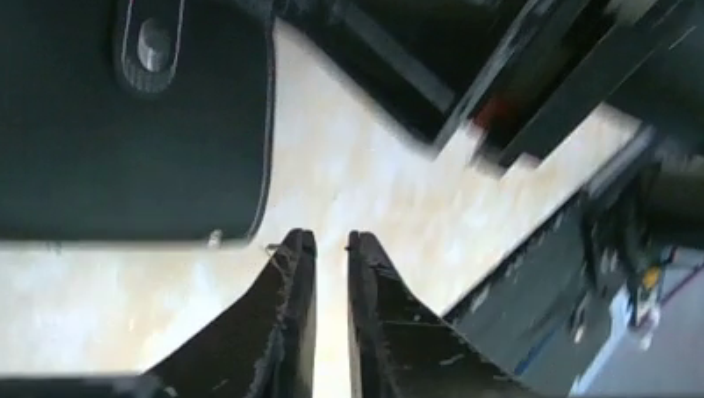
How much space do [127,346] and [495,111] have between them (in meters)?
0.128

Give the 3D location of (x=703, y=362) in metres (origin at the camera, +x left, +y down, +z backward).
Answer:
(-0.343, 0.158, -0.759)

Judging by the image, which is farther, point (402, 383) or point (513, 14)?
point (513, 14)

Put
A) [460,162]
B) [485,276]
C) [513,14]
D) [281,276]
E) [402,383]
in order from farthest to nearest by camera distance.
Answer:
[485,276], [460,162], [513,14], [281,276], [402,383]

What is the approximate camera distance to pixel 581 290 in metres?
0.494

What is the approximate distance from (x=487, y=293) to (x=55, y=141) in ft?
0.877

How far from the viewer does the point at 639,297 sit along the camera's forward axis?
22.20 inches

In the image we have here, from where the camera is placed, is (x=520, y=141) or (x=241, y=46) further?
(x=241, y=46)

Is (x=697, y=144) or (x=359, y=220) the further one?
(x=359, y=220)

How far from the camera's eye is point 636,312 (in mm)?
571

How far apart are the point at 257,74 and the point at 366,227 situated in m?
0.103

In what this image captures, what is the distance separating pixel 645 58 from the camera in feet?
0.533

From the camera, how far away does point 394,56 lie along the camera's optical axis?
0.209 metres

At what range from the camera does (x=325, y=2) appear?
0.684ft

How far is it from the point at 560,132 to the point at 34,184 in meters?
0.129

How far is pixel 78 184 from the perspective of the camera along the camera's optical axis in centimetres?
18.8

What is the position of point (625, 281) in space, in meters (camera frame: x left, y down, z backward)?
(-0.191, 0.057, -0.540)

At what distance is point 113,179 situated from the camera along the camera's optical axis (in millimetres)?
196

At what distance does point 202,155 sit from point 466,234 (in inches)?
7.53

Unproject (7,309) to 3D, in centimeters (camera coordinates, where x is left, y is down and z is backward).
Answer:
(9.0, 2.9, -19.7)

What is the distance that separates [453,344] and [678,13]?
104mm

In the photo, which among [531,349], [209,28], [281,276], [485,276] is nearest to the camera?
[281,276]

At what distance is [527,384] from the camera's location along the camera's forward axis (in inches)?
17.25
